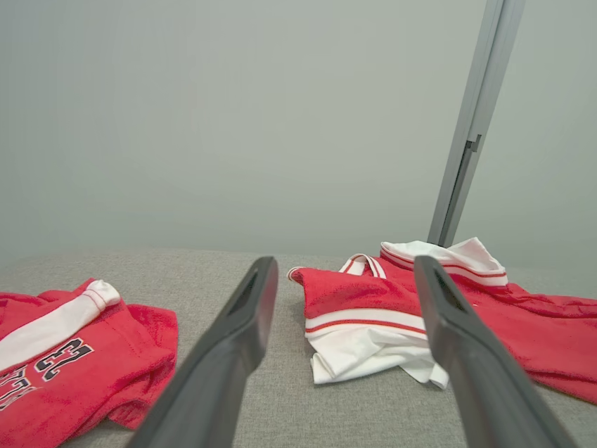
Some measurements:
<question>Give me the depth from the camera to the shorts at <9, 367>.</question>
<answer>It's roughly 25.3 centimeters from the lens.</answer>
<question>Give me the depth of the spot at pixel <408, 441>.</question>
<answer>It's roughly 21.5 centimeters from the lens.</answer>
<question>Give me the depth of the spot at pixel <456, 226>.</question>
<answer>It's roughly 71.3 centimeters from the lens.</answer>
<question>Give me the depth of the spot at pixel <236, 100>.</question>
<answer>It's roughly 59.7 centimeters from the lens.</answer>
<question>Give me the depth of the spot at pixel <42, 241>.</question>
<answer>It's roughly 72.1 centimeters from the lens.</answer>
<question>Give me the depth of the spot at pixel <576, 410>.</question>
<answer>It's roughly 23.0 centimeters from the lens.</answer>
